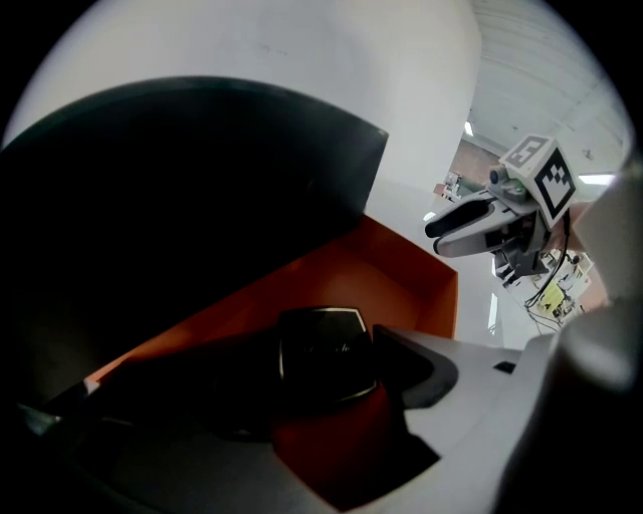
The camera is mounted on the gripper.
When you look at this photo, can you tell me which of the two, the spot at pixel [329, 259] or the spot at pixel [372, 127], is positioned farther away from the camera that took it?
a: the spot at pixel [372, 127] b: the spot at pixel [329, 259]
Answer: b: the spot at pixel [329, 259]
Determine whether the spot at pixel [440, 214] is positioned at a distance of less than 40 centimetres from the camera.
a: Yes b: No
Answer: a: Yes
I want the depth gap: how far behind the spot at pixel [339, 286] is the spot at pixel [412, 155]?
a: 5.6 centimetres b: 11.6 centimetres c: 23.9 centimetres d: 49.4 centimetres
Answer: d: 49.4 centimetres
